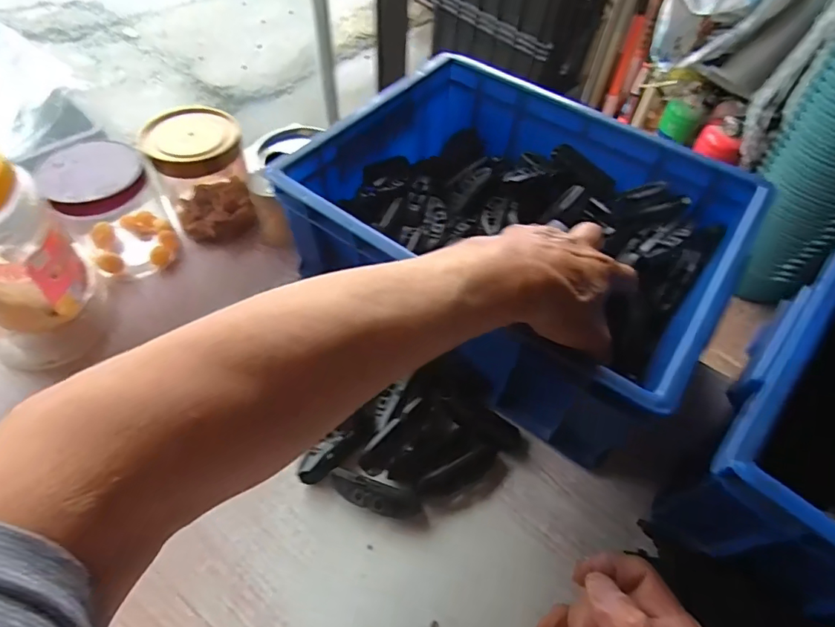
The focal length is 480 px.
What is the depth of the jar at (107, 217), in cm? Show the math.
Endpoints: (74, 144), (143, 277)
True span ~ 14.2 cm
Span in the image = sqrt((143 - 74)**2 + (277 - 144)**2) = 150 px
Depth = focal length * true span / span in the image = 480 * 14.2 / 150 = 45.4 cm
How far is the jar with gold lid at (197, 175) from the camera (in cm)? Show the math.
Endpoints: (174, 108), (242, 238)
True span ~ 14.5 cm
Span in the image = sqrt((242 - 174)**2 + (238 - 108)**2) = 147 px
Depth = focal length * true span / span in the image = 480 * 14.5 / 147 = 47.3 cm
